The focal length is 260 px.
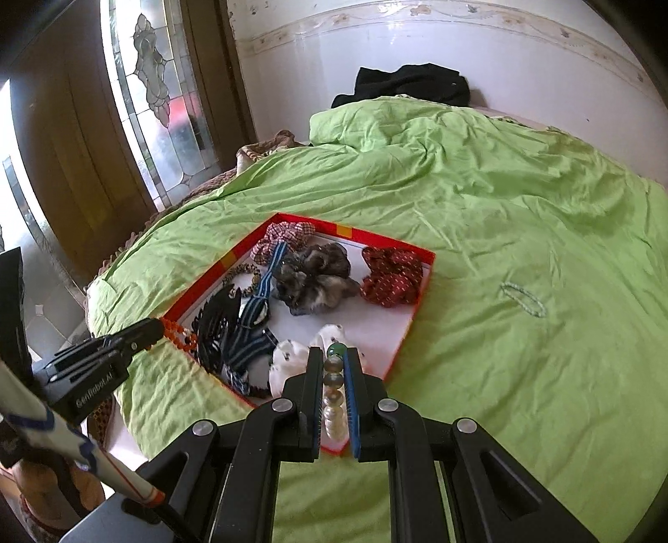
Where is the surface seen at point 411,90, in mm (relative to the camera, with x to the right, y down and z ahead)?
(213, -519, 503)

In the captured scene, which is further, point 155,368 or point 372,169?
point 372,169

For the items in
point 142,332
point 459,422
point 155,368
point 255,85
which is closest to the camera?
point 459,422

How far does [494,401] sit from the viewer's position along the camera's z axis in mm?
192

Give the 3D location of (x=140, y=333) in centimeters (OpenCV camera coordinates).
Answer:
(-14.3, 3.4, 15.3)

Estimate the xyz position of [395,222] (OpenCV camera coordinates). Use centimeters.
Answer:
(11.0, -11.1, 41.2)

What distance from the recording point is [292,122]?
97.2 cm

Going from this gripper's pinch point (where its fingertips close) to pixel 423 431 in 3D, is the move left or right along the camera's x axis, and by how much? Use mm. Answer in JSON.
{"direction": "right", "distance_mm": 27}

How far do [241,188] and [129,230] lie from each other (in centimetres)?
61.1

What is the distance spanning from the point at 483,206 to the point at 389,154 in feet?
0.760

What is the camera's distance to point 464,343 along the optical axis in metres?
0.243

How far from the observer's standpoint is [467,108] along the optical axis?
42.9cm

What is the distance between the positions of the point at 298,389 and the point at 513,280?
340 mm

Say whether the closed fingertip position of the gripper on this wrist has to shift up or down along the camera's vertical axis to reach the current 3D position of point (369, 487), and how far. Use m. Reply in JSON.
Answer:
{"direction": "down", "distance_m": 0.120}

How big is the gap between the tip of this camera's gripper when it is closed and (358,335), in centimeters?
14.1

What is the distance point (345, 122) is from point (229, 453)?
2.303 ft

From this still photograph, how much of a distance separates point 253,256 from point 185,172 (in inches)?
34.00

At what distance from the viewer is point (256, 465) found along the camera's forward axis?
51 mm

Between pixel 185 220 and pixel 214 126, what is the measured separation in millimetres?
728

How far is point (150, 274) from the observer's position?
369mm

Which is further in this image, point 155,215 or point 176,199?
point 176,199

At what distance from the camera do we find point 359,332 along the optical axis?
268 mm

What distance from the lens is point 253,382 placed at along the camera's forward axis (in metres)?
0.236

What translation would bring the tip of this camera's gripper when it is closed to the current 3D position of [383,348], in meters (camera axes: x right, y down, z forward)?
(0.053, 0.025, 0.122)

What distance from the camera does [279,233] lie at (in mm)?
362

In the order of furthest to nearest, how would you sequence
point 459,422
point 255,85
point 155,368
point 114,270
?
point 255,85
point 114,270
point 155,368
point 459,422

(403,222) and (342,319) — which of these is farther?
(403,222)
